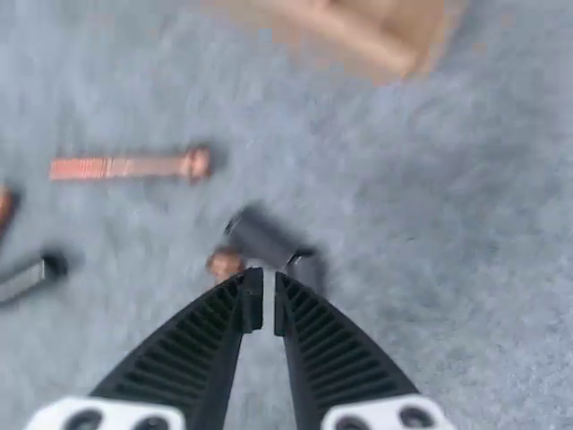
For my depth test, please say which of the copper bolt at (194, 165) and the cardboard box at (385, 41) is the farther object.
the copper bolt

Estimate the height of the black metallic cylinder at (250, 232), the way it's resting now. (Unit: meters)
0.017 m

